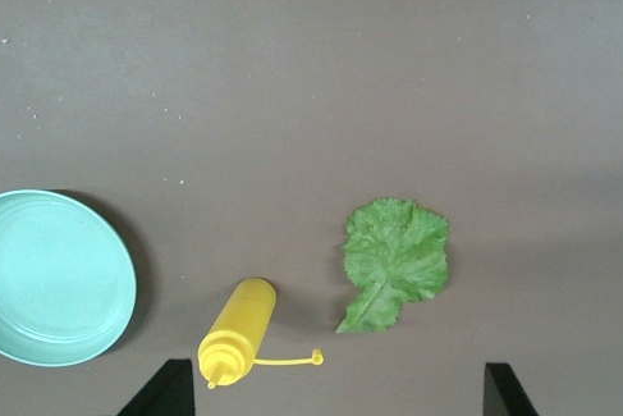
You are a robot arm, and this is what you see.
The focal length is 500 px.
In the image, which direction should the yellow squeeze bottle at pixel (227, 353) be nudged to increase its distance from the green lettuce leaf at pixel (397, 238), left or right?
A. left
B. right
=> A.
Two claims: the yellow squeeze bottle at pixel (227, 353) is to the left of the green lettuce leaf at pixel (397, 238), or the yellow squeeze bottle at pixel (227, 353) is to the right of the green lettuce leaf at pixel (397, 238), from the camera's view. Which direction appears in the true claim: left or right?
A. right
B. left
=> B.
